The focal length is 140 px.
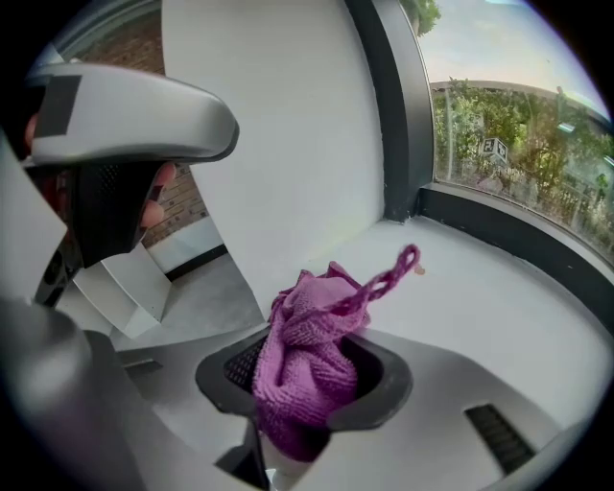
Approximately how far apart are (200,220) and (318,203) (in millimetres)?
1151

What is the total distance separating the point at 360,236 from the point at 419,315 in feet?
0.465

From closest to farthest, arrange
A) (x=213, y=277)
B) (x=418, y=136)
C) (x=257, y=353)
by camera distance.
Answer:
(x=257, y=353), (x=418, y=136), (x=213, y=277)

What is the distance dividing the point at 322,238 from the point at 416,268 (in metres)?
0.122

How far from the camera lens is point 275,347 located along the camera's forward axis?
0.244 ft

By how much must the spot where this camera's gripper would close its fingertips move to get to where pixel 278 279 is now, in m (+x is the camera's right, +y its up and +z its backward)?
(-0.029, 0.013, -0.075)

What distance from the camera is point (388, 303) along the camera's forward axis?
0.396 feet

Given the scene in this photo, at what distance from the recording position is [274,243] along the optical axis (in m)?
0.162

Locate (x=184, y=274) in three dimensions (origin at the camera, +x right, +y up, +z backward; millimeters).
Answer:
(-1033, -222, -1010)

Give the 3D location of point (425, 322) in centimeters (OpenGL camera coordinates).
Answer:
(10.1, -6.3, -9.5)

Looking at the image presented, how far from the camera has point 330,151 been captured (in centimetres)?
14.8

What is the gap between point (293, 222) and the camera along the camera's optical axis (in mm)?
163

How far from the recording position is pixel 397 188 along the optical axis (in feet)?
0.630

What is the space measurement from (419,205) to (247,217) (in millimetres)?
271

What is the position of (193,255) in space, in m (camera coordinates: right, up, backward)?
(-0.926, -0.057, -1.013)

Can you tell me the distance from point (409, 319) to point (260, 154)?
198 mm

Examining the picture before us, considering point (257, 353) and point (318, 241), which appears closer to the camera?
point (257, 353)

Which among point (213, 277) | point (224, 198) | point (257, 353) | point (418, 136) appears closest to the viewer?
point (257, 353)

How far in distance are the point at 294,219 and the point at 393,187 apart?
0.167 meters

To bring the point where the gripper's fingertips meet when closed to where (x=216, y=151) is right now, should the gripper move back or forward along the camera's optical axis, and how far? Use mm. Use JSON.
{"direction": "back", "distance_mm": 59}

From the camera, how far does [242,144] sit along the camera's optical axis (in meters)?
0.106

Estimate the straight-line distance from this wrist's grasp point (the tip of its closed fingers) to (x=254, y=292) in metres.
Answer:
0.085

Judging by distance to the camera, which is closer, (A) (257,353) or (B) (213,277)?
(A) (257,353)

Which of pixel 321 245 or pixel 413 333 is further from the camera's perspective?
pixel 321 245

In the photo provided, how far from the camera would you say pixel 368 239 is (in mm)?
207

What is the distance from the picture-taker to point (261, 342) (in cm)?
7.7

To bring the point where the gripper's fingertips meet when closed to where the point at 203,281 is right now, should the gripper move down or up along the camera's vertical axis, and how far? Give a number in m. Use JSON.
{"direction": "down", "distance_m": 0.181}
